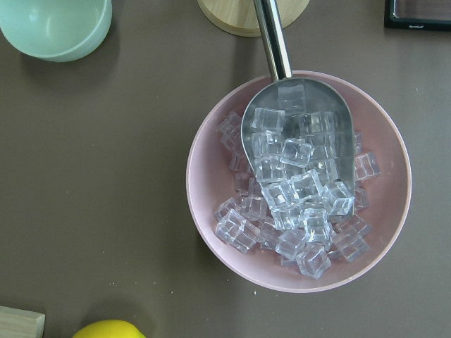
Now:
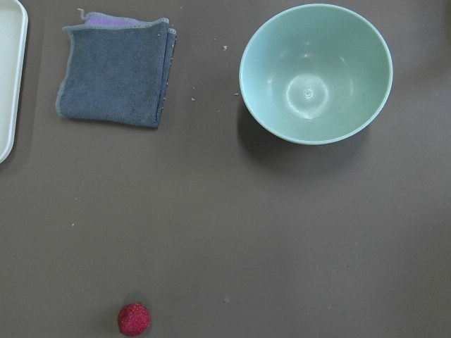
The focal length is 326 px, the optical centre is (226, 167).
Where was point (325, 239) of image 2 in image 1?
[72, 141]
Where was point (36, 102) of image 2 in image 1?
out of view
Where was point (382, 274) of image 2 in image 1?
[108, 169]
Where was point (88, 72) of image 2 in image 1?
out of view
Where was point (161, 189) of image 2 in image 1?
out of view
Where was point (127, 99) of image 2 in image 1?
out of view
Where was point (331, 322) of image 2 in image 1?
[67, 202]
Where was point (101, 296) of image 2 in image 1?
out of view
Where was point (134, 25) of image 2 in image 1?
out of view
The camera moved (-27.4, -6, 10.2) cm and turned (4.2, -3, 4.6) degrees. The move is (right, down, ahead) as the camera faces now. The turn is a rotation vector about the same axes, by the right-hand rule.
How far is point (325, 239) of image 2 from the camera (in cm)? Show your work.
Same point in image 1: (72, 141)
Lens distortion: small
Corrected for the turn = (72, 141) rotated by (-4.2, 3, -4.6) degrees = (92, 177)
Shift in x = 92 - 325 = -233 px
Pixels from centre = 92 - 226 = -134 px
Depth = (focal length * move right - pixels from centre * move ahead) / shift = (326 * (-27.4) - (-134) * 10.2) / (-233) = (-8932.4 - (-1366.8)) / (-233) = -7565.6 / (-233) = 32.5 cm
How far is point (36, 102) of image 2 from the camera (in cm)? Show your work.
Same point in image 1: out of view, so can't triangulate
Depth by eye: about 39.8 cm
